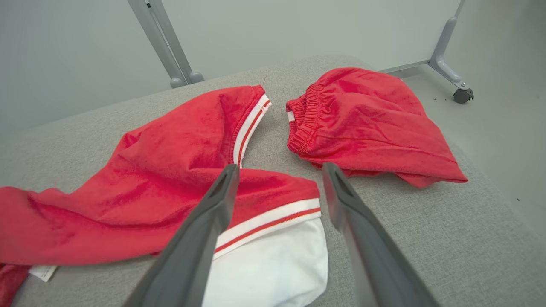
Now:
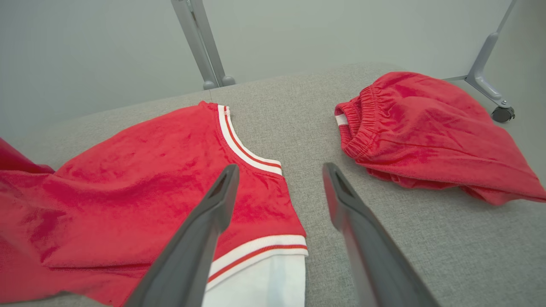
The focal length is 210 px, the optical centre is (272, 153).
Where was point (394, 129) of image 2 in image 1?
[330, 125]
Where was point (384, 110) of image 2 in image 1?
[326, 106]
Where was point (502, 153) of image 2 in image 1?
[423, 141]
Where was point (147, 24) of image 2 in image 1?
[104, 23]
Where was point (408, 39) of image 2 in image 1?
[371, 27]
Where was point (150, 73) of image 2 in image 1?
[113, 73]
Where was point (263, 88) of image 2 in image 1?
[223, 87]
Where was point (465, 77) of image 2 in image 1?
[428, 62]
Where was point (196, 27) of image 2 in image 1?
[157, 24]
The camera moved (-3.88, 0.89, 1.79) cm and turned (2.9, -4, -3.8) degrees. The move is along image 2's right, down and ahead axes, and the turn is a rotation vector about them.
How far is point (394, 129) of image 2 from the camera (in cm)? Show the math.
Same point in image 1: (330, 125)
Lens distortion: small
With the camera's turn undone = (330, 125) rotated by (-2.9, 4, 3.8) degrees = (347, 140)
Disparity in x = 347 − 394 = -47 px
Pixels from centre = 347 − 272 = 75 px
Depth = (focal length × move right − pixels from centre × move ahead) ÷ disparity = (210 × (-3.88) − 75 × 1.79) ÷ (-47) = (-814.8 − 134.25) ÷ (-47) = -949.05 ÷ (-47) = 20.2 cm
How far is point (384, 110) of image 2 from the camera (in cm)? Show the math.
Same point in image 1: (326, 106)
Lens distortion: small
With the camera's turn undone = (326, 106) rotated by (-2.9, 4, 3.8) degrees = (344, 120)
Disparity in x = 344 − 384 = -40 px
Pixels from centre = 344 − 272 = 72 px
Depth = (focal length × move right − pixels from centre × move ahead) ÷ disparity = (210 × (-3.88) − 72 × 1.79) ÷ (-40) = (-814.8 − 128.88) ÷ (-40) = -943.68 ÷ (-40) = 23.6 cm
